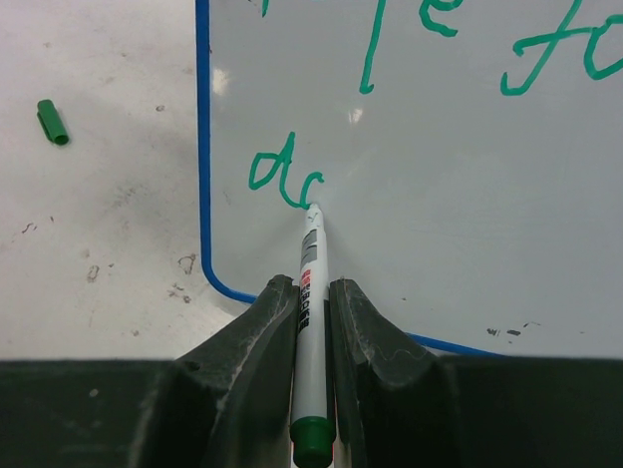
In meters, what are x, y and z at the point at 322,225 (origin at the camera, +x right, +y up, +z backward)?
(0.005, 0.004, -0.203)

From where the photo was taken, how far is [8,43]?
1.313 feet

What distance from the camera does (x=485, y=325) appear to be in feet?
0.716

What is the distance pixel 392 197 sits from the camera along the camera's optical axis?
20.0 cm

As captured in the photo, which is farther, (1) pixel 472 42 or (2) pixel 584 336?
(2) pixel 584 336

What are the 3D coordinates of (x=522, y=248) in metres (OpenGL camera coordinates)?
(0.096, -0.007, -0.193)

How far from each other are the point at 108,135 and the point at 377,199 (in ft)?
0.812

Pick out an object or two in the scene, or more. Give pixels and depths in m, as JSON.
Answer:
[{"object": "white marker", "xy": [311, 293], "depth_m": 0.138}]

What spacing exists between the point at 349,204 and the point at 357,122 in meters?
0.040

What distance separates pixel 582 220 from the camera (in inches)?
7.07

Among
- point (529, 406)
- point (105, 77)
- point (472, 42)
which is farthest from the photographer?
point (105, 77)

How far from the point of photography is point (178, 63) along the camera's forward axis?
0.386m

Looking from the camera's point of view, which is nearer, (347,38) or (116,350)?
(347,38)

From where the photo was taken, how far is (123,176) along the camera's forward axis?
1.069 feet

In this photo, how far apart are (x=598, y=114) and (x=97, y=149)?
32.9cm

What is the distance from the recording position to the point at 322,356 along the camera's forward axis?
112mm

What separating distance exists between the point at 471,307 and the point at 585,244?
59 mm

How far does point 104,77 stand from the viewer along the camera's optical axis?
37.8cm
